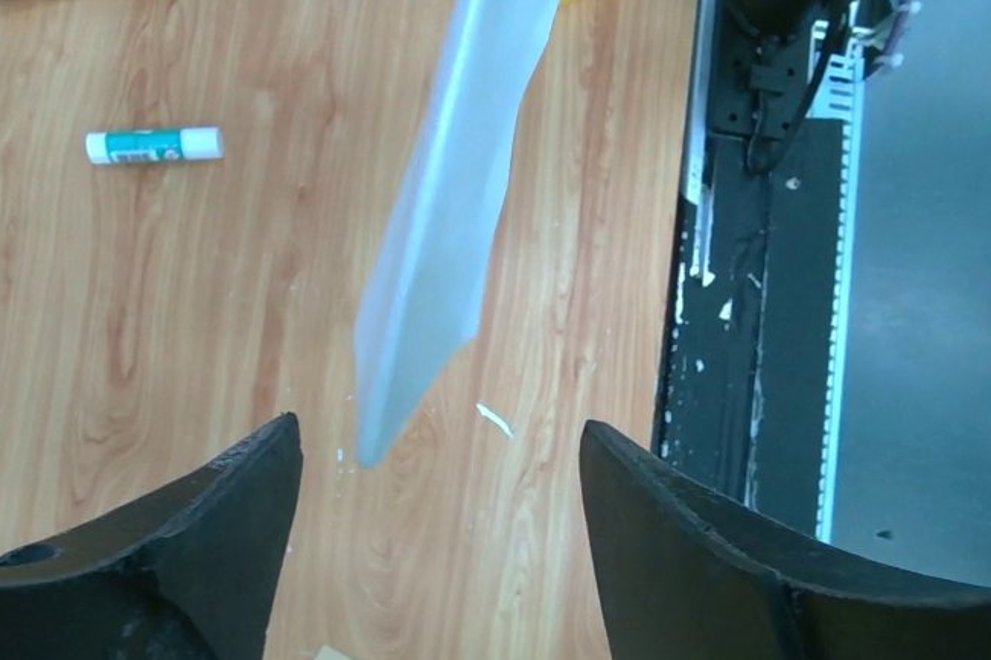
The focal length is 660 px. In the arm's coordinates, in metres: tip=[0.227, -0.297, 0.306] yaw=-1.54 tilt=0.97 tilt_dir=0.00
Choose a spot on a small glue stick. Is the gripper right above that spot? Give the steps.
Small glue stick: at (171, 145)
Spot straight below the gripper: (418, 418)
Offset right in the image ≈ -0.161 m
Offset up in the image ≈ 0.173 m
Image right, in the arm's axes = (cos(yaw), sin(yaw)) = (cos(-1.54), sin(-1.54)) = (0.031, -1.000)
Image up, in the arm's axes = (-sin(yaw), cos(yaw)) = (1.000, 0.031)
Move = offset right × image right + offset up × image up = -0.161 × (0.031, -1.000) + 0.173 × (1.000, 0.031) = (0.168, 0.166) m
New position = tip + move = (0.227, -0.297) + (0.168, 0.166) = (0.395, -0.131) m
Distance to move = √(0.168² + 0.166²) = 0.236 m
Lined up (within 0.02 m)? 0.236 ≥ 0.02, so no
